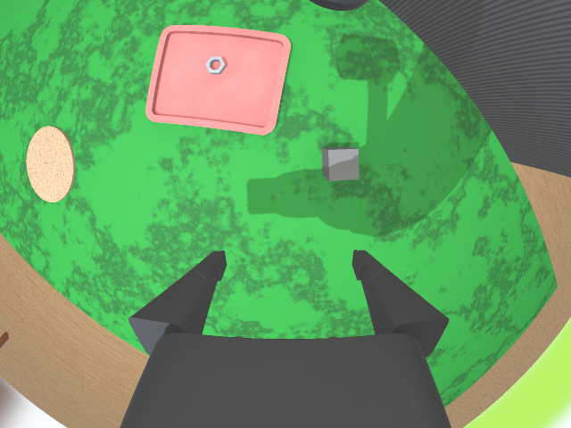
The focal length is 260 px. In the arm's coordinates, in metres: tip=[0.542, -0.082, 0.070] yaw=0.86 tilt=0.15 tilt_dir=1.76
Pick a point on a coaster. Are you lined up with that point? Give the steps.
Coaster: pixel (51, 164)
Spot straight below the gripper: (279, 208)
Gap right in the image: about -0.277 m
Gap up in the image: about 0.070 m
Image right, in the arm's axes = (cos(yaw), sin(yaw)) = (cos(0.86), sin(0.86)) = (0.652, 0.758)
Image up, in the arm's axes = (-sin(yaw), cos(yaw)) = (-0.758, 0.652)
Move = gap right * image right + gap up * image up = -0.277 * (0.652, 0.758) + 0.070 * (-0.758, 0.652) = (-0.234, -0.164) m
Goal = tip + move = (0.542, -0.082) + (-0.234, -0.164) = (0.308, -0.246) m
Length of the move = sqrt((-0.234)^2 + (-0.164)^2) = 0.286 m
Lined up (within 0.02 m)? 0.286 >= 0.02, so no
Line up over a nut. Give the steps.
Nut: pixel (211, 61)
Spot straight below the gripper: (279, 208)
Gap right in the image: about -0.061 m
Gap up in the image: about 0.148 m
Image right, in the arm's axes = (cos(yaw), sin(yaw)) = (cos(0.86), sin(0.86)) = (0.652, 0.758)
Image up, in the arm's axes = (-sin(yaw), cos(yaw)) = (-0.758, 0.652)
Move = gap right * image right + gap up * image up = -0.061 * (0.652, 0.758) + 0.148 * (-0.758, 0.652) = (-0.152, 0.050) m
Goal = tip + move = (0.542, -0.082) + (-0.152, 0.050) = (0.390, -0.032) m
Length of the move = sqrt((-0.152)^2 + 0.050^2) = 0.160 m
Already lined up (within 0.02 m)? 0.160 >= 0.02, so no
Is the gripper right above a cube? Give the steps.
Cube: pixel (340, 163)
Spot straight below the gripper: (279, 208)
Gap right in the image: about 0.053 m
Gap up in the image: about 0.048 m
Image right, in the arm's axes = (cos(yaw), sin(yaw)) = (cos(0.86), sin(0.86)) = (0.652, 0.758)
Image up, in the arm's axes = (-sin(yaw), cos(yaw)) = (-0.758, 0.652)
Move = gap right * image right + gap up * image up = 0.053 * (0.652, 0.758) + 0.048 * (-0.758, 0.652) = (-0.002, 0.071) m
Goal = tip + move = (0.542, -0.082) + (-0.002, 0.071) = (0.540, -0.011) m
Length of the move = sqrt((-0.002)^2 + 0.071^2) = 0.071 m
Lined up (within 0.02 m)? 0.071 >= 0.02, so no
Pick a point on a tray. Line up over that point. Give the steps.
Tray: pixel (222, 94)
Spot straight below the gripper: (279, 208)
Gap right in the image: about -0.052 m
Gap up in the image: about 0.116 m
Image right, in the arm's axes = (cos(yaw), sin(yaw)) = (cos(0.86), sin(0.86)) = (0.652, 0.758)
Image up, in the arm's axes = (-sin(yaw), cos(yaw)) = (-0.758, 0.652)
Move = gap right * image right + gap up * image up = -0.052 * (0.652, 0.758) + 0.116 * (-0.758, 0.652) = (-0.122, 0.036) m
Goal = tip + move = (0.542, -0.082) + (-0.122, 0.036) = (0.420, -0.046) m
Length of the move = sqrt((-0.122)^2 + 0.036^2) = 0.127 m
Already lined up (within 0.02 m)? 0.127 >= 0.02, so no
